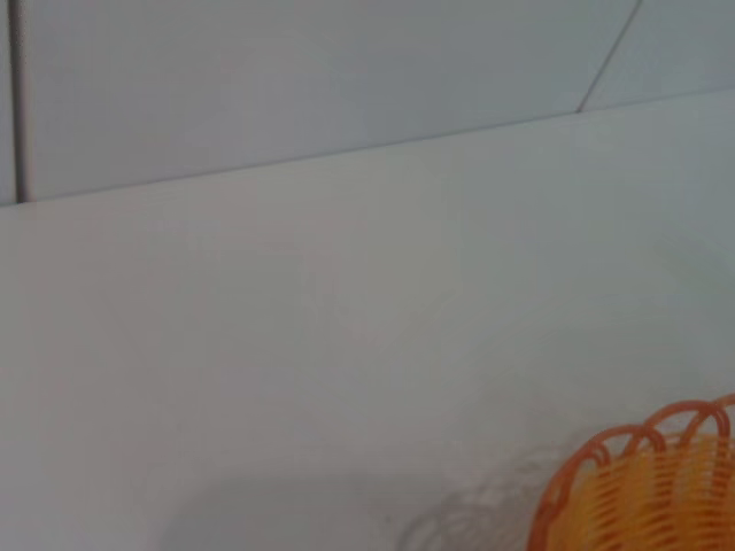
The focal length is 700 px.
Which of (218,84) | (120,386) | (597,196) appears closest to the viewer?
(120,386)

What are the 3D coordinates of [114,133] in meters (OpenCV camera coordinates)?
(-0.110, -0.065, 0.317)

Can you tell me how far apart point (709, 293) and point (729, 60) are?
333 mm

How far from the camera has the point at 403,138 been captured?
1.450 feet

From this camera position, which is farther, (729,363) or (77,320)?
(729,363)

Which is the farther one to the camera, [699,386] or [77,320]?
[699,386]

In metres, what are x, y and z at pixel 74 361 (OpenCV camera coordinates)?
(-0.107, 0.031, 0.265)

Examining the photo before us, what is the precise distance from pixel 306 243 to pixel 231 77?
0.087 metres

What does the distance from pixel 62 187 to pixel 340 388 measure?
15.8cm

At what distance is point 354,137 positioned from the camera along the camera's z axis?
0.412 metres

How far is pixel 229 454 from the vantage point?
25.4cm

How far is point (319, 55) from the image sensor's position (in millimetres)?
352

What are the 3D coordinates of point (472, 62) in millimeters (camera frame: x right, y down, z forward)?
(68, -131, 427)

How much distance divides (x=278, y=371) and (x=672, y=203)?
0.333 m

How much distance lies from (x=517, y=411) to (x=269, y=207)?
0.528ft

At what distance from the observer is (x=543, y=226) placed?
1.387ft

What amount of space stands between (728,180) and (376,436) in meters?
0.405

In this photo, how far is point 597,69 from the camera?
51.9 centimetres

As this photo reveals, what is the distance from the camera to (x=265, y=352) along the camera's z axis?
0.293m

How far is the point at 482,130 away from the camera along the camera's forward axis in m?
0.491

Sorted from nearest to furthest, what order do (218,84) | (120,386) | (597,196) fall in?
(120,386), (218,84), (597,196)

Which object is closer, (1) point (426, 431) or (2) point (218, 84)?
(1) point (426, 431)

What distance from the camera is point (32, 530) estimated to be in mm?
217
